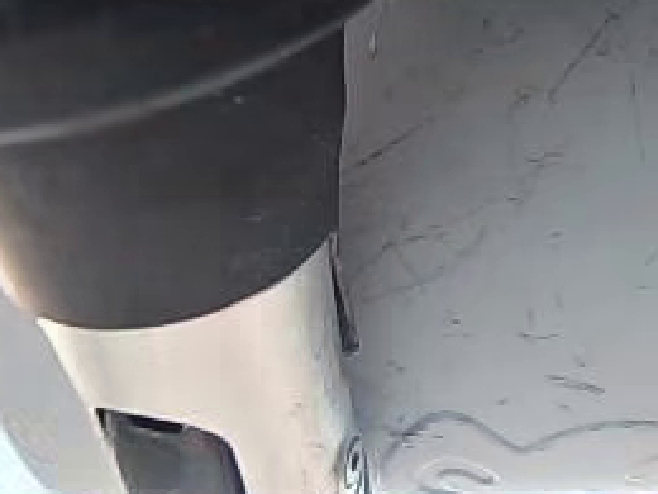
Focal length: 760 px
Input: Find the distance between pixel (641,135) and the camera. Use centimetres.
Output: The camera is 8.0 centimetres from pixel (641,135).
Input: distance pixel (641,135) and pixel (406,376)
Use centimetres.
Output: I'd say 3.9 centimetres.
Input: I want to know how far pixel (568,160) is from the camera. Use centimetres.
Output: Its depth is about 8.2 centimetres.
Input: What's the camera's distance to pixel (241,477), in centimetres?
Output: Maybe 8.2 centimetres.
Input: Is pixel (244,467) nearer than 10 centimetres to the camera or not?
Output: yes
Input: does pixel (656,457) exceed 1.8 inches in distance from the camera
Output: yes
